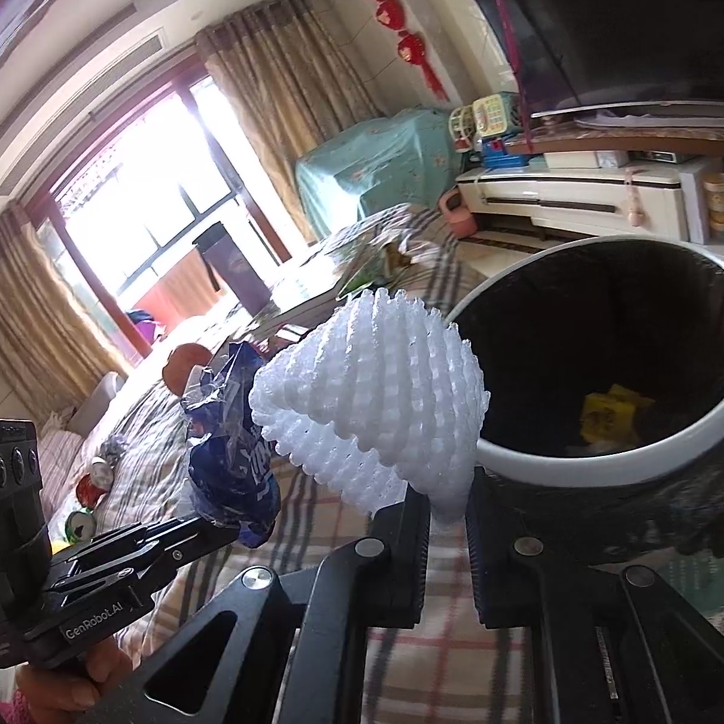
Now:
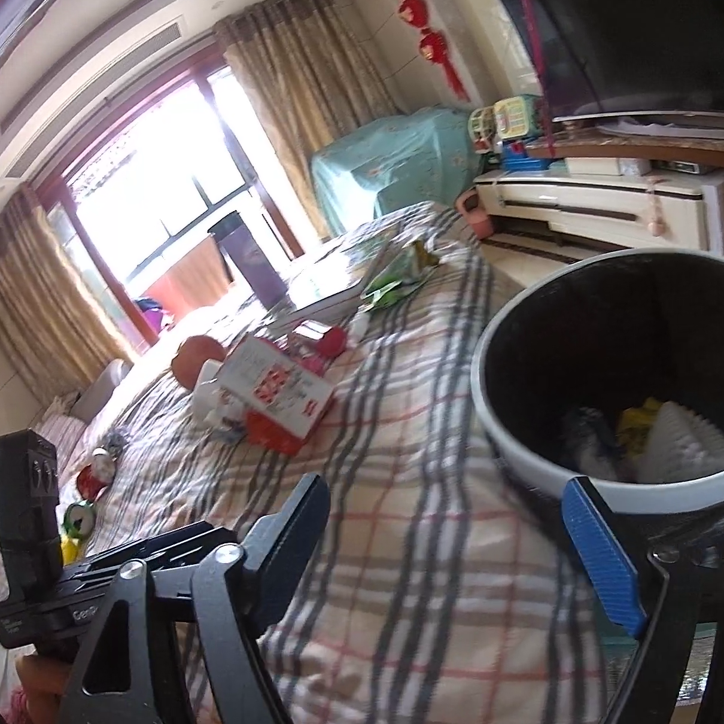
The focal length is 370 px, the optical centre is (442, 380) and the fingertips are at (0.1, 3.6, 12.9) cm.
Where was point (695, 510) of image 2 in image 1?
[632, 483]
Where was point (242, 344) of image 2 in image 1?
[226, 349]
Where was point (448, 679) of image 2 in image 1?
[403, 645]
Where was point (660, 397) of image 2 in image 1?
[625, 383]
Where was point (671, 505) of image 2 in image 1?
[607, 479]
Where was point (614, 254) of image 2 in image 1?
[572, 244]
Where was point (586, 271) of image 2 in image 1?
[543, 263]
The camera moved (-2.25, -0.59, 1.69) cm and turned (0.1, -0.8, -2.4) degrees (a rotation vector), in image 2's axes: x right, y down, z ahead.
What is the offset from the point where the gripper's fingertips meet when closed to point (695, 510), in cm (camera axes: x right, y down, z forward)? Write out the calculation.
Same point in image 1: (632, 483)
Lens distortion: too large to triangulate
Depth by eye ≈ 11.4 cm
Right of the camera ≈ 10.0 cm
Down from the camera ≈ 5.1 cm
Offset = (right, down, depth) - fingertips = (10.0, 5.1, 11.4) - (0.1, 3.6, 12.9) = (9.9, 1.5, -1.5) cm
Between the fingers? no
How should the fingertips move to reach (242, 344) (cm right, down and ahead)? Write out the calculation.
Same point in image 1: (226, 349)
Lens distortion: too large to triangulate
Depth by eye ≈ 24.9 cm
Right of the camera ≈ -15.1 cm
Down from the camera ≈ -2.8 cm
Offset = (right, down, depth) - fingertips = (-15.1, -2.8, 24.9) - (0.1, 3.6, 12.9) = (-15.2, -6.4, 12.0) cm
Between the fingers? no
